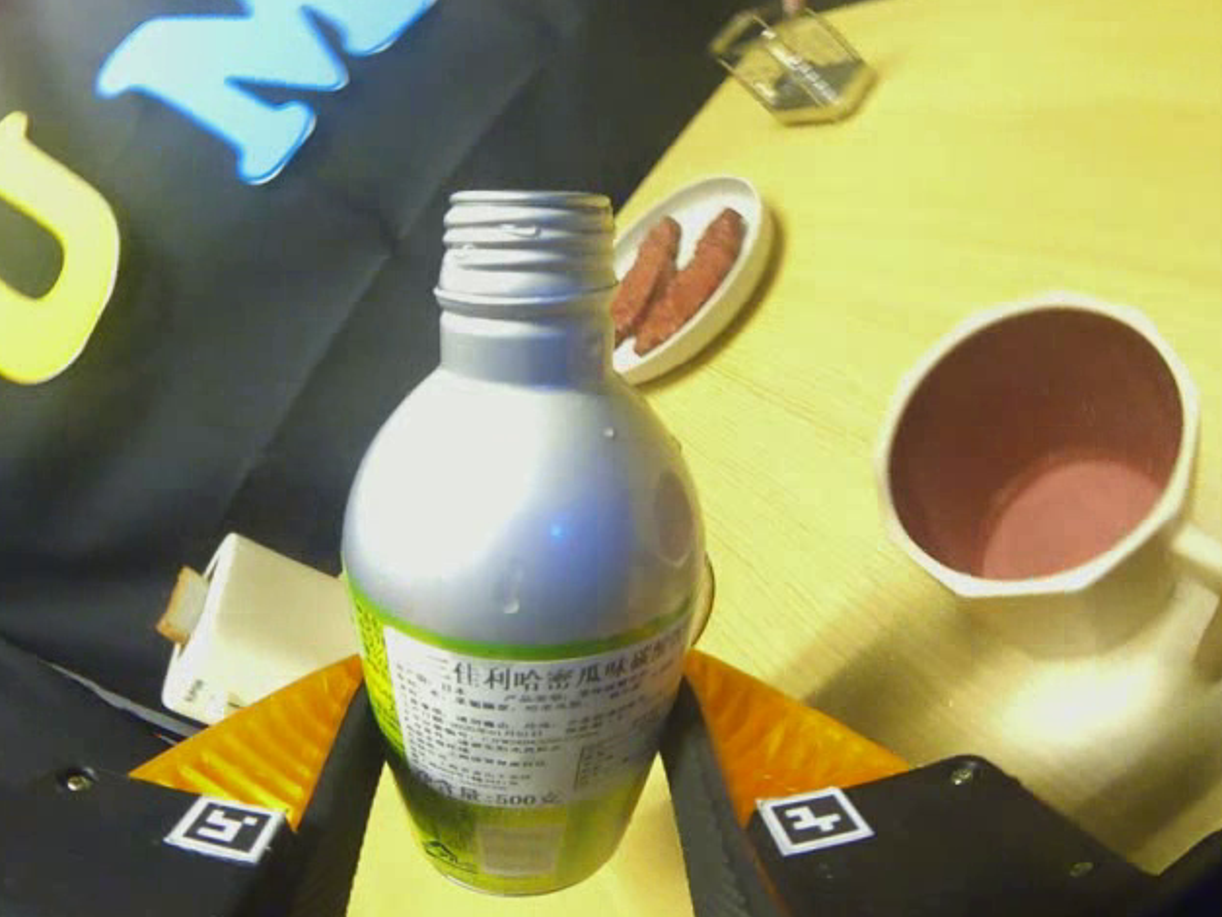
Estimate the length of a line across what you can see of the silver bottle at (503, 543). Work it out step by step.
Physical size ≈ 5.7 cm
Edge pixels: (345, 578), (695, 501)
Size in pixels = √((695 − 345)² + (578 − 501)²) = 358 px
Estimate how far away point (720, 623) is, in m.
0.282
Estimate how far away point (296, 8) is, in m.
0.564
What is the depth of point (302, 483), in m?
0.711
